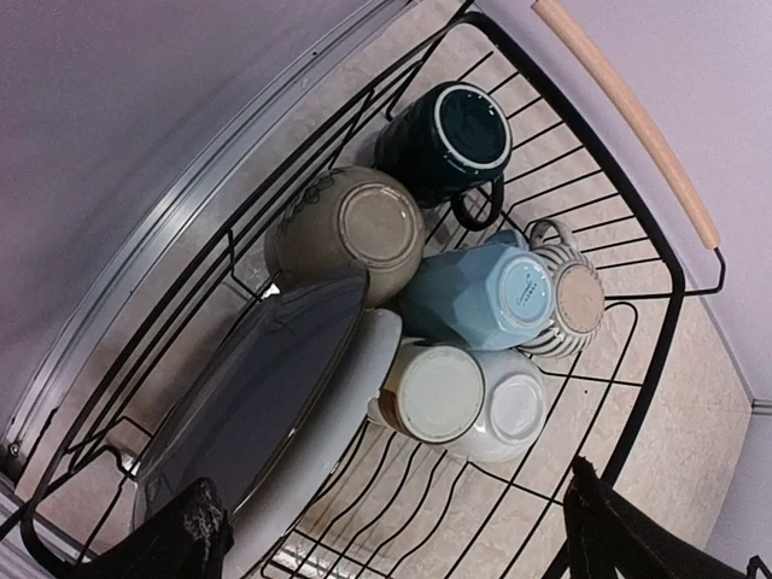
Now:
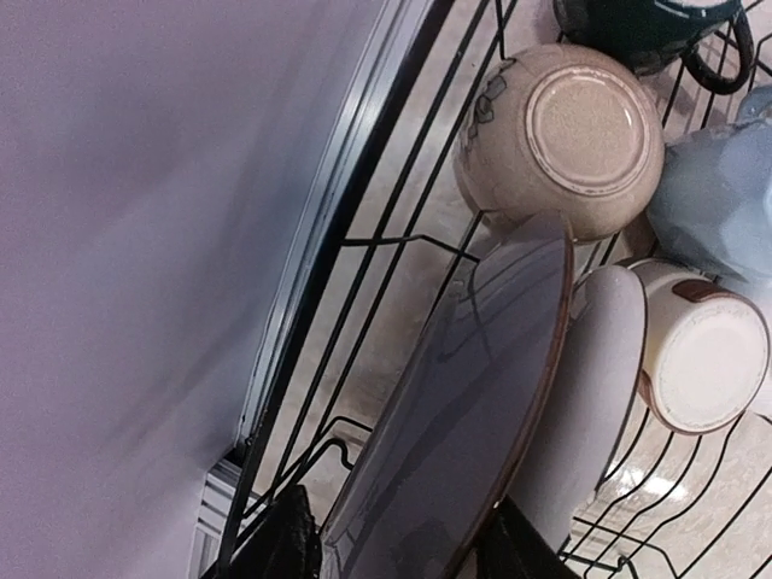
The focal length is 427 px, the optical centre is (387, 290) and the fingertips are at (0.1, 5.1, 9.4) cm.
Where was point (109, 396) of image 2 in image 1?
out of view
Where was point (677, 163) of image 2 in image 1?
[428, 269]
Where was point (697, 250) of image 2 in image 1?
[434, 323]
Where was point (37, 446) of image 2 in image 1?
out of view
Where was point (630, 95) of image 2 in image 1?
[410, 211]
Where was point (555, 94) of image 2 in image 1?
[364, 197]
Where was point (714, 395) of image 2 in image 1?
[443, 414]
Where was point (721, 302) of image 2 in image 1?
[449, 348]
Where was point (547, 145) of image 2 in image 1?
[349, 227]
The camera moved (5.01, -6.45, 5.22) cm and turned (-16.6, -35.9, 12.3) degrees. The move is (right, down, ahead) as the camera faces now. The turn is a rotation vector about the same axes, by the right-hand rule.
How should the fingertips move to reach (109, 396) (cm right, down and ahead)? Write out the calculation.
Match in image 1: out of view, so can't triangulate
Estimated depth ≈ 18.0 cm
Right of the camera ≈ -14.1 cm
Down from the camera ≈ 5.3 cm
Offset = (right, down, depth) - fingertips = (-14.1, 5.3, 18.0) - (0.1, 5.1, 9.4) = (-14.2, 0.2, 8.6) cm
Between the fingers? no
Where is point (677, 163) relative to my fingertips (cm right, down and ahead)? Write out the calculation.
Match in image 1: (428, 269)
Lens distortion: too large to triangulate
Estimated depth ≈ 17.7 cm
Right of the camera ≈ 14.9 cm
Down from the camera ≈ -6.5 cm
Offset = (right, down, depth) - fingertips = (14.9, -6.5, 17.7) - (0.1, 5.1, 9.4) = (14.8, -11.6, 8.3) cm
Between the fingers? no
